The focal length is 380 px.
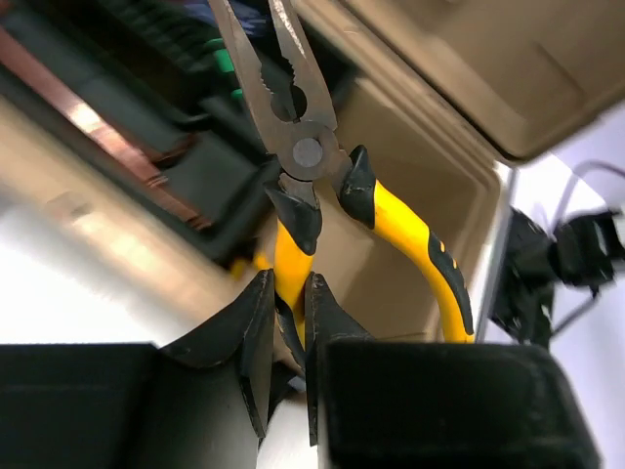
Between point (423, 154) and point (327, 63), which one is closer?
point (327, 63)

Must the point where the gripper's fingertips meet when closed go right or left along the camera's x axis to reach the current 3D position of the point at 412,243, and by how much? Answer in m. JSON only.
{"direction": "right", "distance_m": 0.043}

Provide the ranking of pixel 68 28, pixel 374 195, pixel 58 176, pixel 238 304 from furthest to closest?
pixel 68 28, pixel 58 176, pixel 374 195, pixel 238 304

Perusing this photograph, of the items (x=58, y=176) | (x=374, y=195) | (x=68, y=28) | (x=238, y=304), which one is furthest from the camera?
(x=68, y=28)

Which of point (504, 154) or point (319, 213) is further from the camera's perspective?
point (504, 154)

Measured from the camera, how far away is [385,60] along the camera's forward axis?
0.304m

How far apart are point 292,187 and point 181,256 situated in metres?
0.088

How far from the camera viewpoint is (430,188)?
1.160 ft

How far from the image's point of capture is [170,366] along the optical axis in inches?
1.62

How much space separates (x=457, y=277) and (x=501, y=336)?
17.09 inches

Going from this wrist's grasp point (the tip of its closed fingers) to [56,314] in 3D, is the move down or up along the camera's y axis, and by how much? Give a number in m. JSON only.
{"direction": "down", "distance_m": 0.044}

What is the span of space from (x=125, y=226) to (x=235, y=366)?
143 millimetres

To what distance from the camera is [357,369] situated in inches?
1.29

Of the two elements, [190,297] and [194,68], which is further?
[194,68]

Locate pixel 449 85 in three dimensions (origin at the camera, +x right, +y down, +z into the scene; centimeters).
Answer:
(11.7, -12.4, 30.8)

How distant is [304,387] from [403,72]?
0.249 meters

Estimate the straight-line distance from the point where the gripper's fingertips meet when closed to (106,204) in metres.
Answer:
0.101

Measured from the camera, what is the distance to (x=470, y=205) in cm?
31.9

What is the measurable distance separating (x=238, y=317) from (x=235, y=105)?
0.211 m

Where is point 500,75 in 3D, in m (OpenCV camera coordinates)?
(0.157, -0.130, 0.304)

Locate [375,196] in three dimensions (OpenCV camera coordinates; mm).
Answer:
(23, -14, 128)

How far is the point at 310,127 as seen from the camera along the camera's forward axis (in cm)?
11.9

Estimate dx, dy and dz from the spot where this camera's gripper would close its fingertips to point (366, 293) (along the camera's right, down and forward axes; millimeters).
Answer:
(65, 37, 221)

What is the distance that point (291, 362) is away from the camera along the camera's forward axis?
199 mm

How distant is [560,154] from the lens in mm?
712

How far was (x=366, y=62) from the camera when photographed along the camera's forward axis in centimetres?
30.2

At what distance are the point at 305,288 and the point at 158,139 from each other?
180 millimetres
